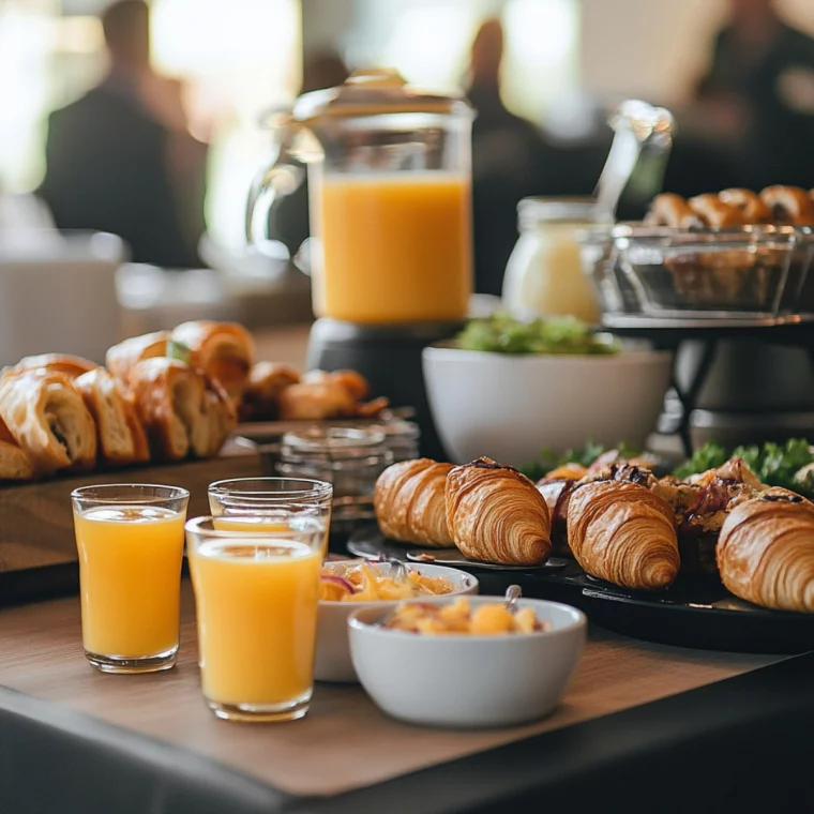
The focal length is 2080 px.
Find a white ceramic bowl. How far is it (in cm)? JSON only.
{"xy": [541, 401], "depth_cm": 150.4}
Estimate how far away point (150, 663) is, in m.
1.109
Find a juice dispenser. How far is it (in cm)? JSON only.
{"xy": [378, 224], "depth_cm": 165.5}
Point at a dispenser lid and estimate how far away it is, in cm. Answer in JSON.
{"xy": [376, 98], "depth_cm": 163.2}
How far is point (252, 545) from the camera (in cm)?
102.2
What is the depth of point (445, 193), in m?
1.671
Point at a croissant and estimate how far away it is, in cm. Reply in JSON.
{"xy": [623, 534], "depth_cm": 113.8}
